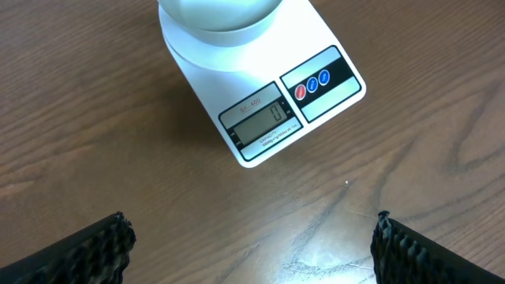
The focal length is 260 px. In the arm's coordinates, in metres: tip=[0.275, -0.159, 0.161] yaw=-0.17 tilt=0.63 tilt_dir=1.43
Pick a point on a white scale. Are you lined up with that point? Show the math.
White scale: pixel (274, 84)
Where the gripper would land if lowered straight down: (257, 204)
Offset right in the picture ≈ 0.017 m
Offset up in the picture ≈ 0.119 m
Picture right, in the arm's axes = (cos(yaw), sin(yaw)) = (cos(-0.17), sin(-0.17)) = (0.986, -0.169)
Picture up, in the arm's axes = (-sin(yaw), cos(yaw)) = (0.169, 0.986)
Move = offset right × picture right + offset up × picture up = 0.017 × (0.986, -0.169) + 0.119 × (0.169, 0.986) = (0.037, 0.114) m
Goal = tip + move = (0.275, -0.159) + (0.037, 0.114) = (0.312, -0.045) m
Distance to move = √(0.037² + 0.114²) = 0.120 m
Lined up (within 0.02 m)? 0.120 ≥ 0.02, so no
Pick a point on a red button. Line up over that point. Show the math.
Red button: pixel (301, 91)
Where the gripper would land if lowered straight down: (257, 204)
Offset right in the picture ≈ 0.044 m
Offset up in the picture ≈ 0.112 m
Picture right, in the arm's axes = (cos(yaw), sin(yaw)) = (cos(-0.17), sin(-0.17)) = (0.986, -0.169)
Picture up, in the arm's axes = (-sin(yaw), cos(yaw)) = (0.169, 0.986)
Move = offset right × picture right + offset up × picture up = 0.044 × (0.986, -0.169) + 0.112 × (0.169, 0.986) = (0.062, 0.103) m
Goal = tip + move = (0.275, -0.159) + (0.062, 0.103) = (0.337, -0.056) m
Distance to move = √(0.062² + 0.103²) = 0.120 m
Lined up to begin with (within 0.02 m)? 0.120 ≥ 0.02, so no
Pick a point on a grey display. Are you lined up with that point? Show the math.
Grey display: pixel (271, 117)
Where the gripper would land if lowered straight down: (257, 204)
Offset right in the picture ≈ 0.014 m
Offset up in the picture ≈ 0.086 m
Picture right, in the arm's axes = (cos(yaw), sin(yaw)) = (cos(-0.17), sin(-0.17)) = (0.986, -0.169)
Picture up, in the arm's axes = (-sin(yaw), cos(yaw)) = (0.169, 0.986)
Move = offset right × picture right + offset up × picture up = 0.014 × (0.986, -0.169) + 0.086 × (0.169, 0.986) = (0.028, 0.082) m
Goal = tip + move = (0.275, -0.159) + (0.028, 0.082) = (0.303, -0.077) m
Distance to move = √(0.028² + 0.082²) = 0.087 m
Lined up (within 0.02 m)? 0.087 ≥ 0.02, so no
